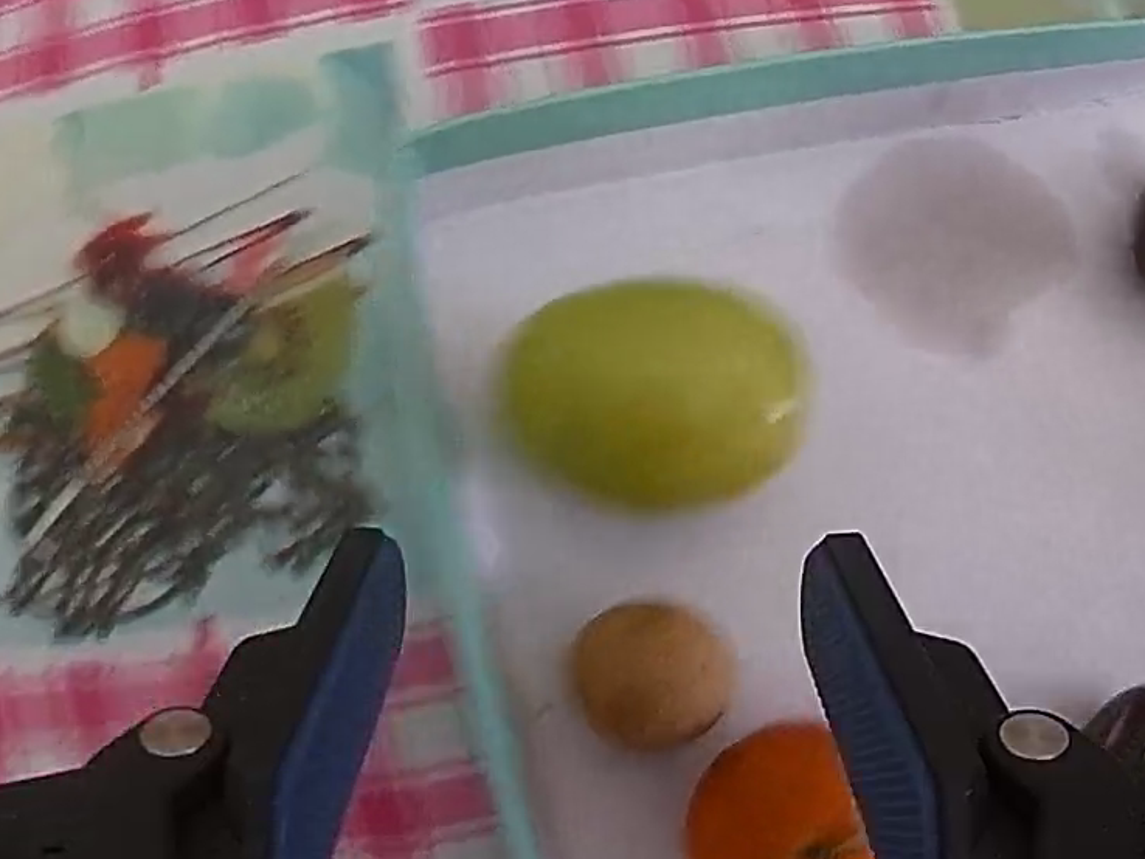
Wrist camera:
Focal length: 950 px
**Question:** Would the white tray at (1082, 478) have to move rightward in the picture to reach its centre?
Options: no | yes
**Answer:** no

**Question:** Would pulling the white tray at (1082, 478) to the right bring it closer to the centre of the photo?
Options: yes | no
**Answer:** no

